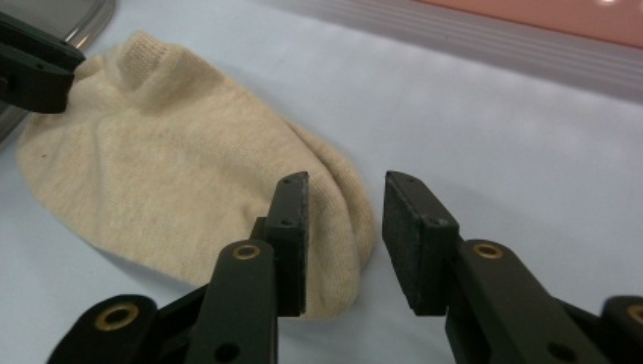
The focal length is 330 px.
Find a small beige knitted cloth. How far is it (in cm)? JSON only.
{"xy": [155, 166], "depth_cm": 14.3}
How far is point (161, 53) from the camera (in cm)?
13.0
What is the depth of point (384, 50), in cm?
16.3
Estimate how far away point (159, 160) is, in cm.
14.3
